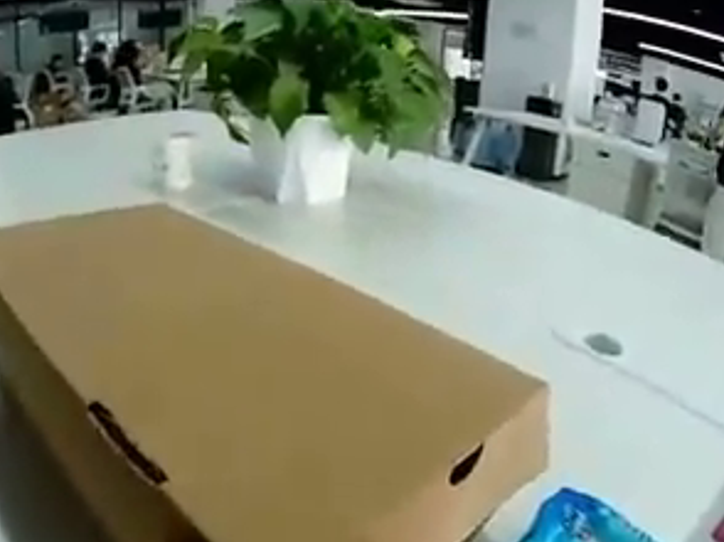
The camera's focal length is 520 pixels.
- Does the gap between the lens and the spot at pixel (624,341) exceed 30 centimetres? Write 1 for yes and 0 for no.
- 1
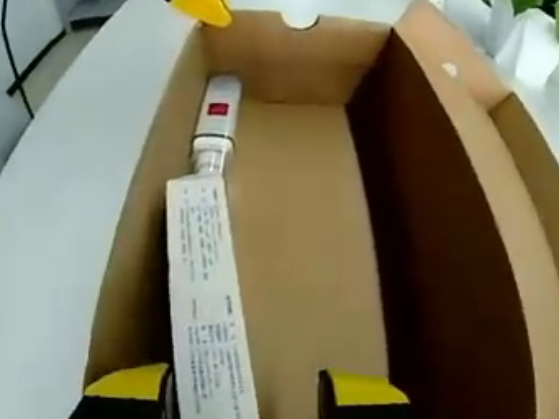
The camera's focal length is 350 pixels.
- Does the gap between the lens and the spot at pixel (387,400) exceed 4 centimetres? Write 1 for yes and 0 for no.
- 1
